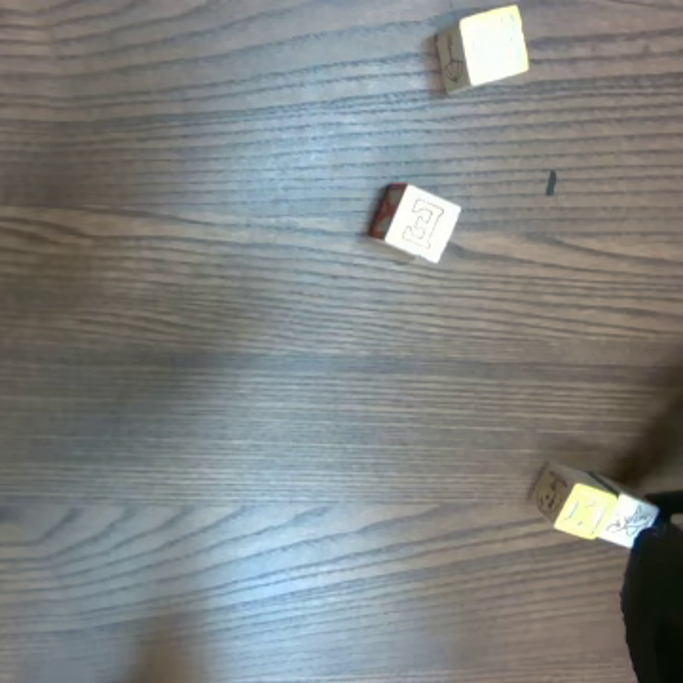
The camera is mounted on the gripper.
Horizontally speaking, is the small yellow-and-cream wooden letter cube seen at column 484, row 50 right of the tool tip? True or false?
True.
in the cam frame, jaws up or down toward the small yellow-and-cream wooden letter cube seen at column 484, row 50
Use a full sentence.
Judging by the wrist camera, the tool tip reaches alignment with the small yellow-and-cream wooden letter cube seen at column 484, row 50 by moving up.
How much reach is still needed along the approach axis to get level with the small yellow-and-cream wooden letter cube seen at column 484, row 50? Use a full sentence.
Only counting the approach direction, the small yellow-and-cream wooden letter cube seen at column 484, row 50 is forward of the fingertip plane by 9.6 inches.
